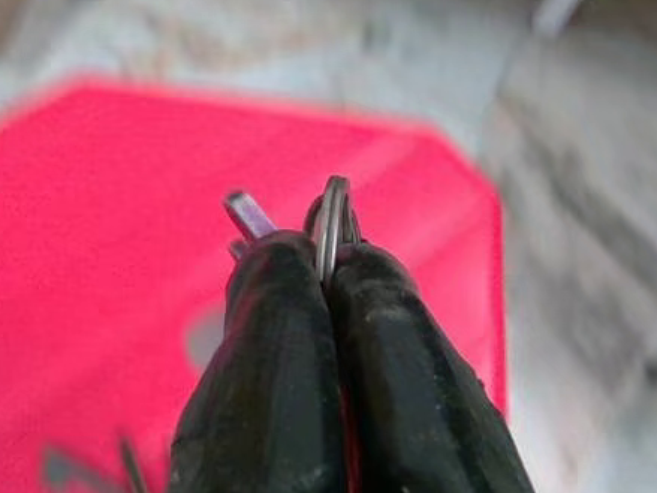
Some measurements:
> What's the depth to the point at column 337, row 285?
Maybe 3.1 inches.
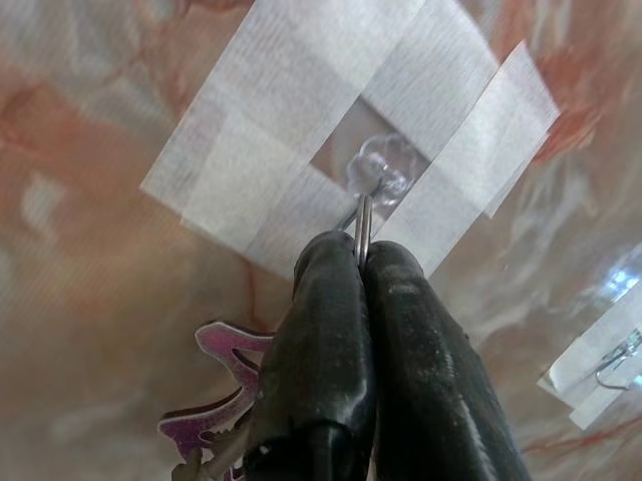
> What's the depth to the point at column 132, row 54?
Maybe 3.5 inches.
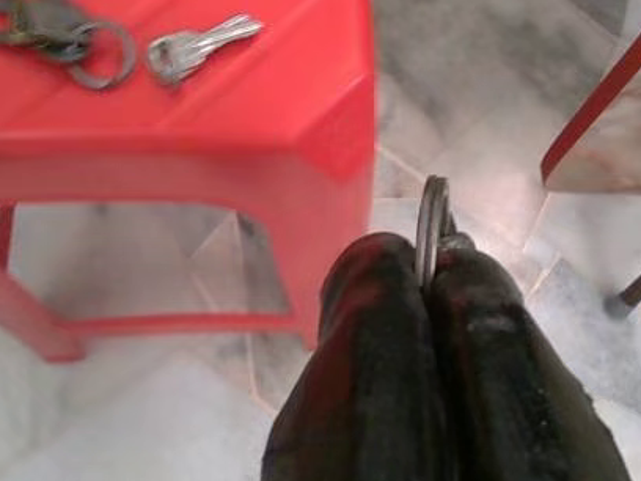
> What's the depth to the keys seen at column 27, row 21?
Maybe 10.5 inches.
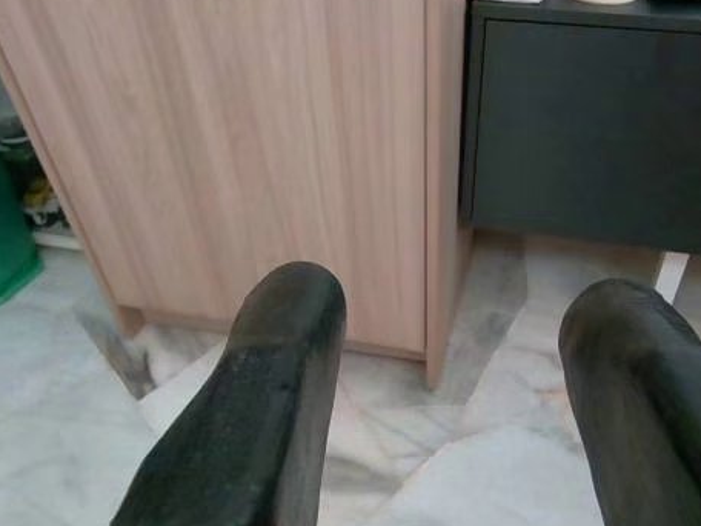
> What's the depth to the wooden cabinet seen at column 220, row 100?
Maybe 30.6 inches.
